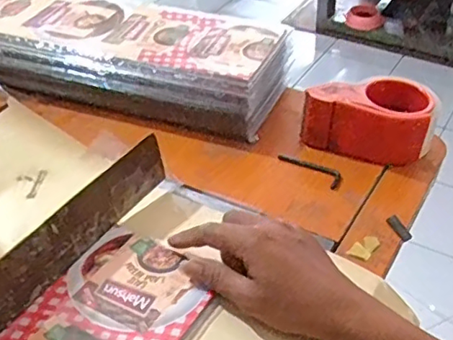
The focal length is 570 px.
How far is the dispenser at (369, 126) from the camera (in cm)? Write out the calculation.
Edge pixels: (301, 120), (436, 119)
Real span ≈ 15.0 cm
Span in the image = √((436 - 301)² + (120 - 119)²) = 135 px
Distance = focal length × real span / span in the image = 570 × 15.0 / 135 = 63.3 cm
